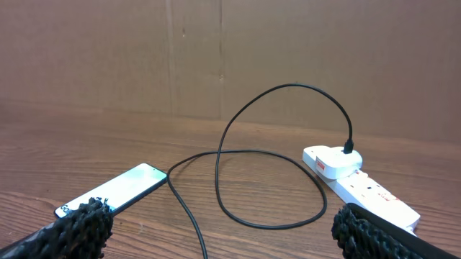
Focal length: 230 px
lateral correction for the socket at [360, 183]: right
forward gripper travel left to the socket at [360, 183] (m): 0.223
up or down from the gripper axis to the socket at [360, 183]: down
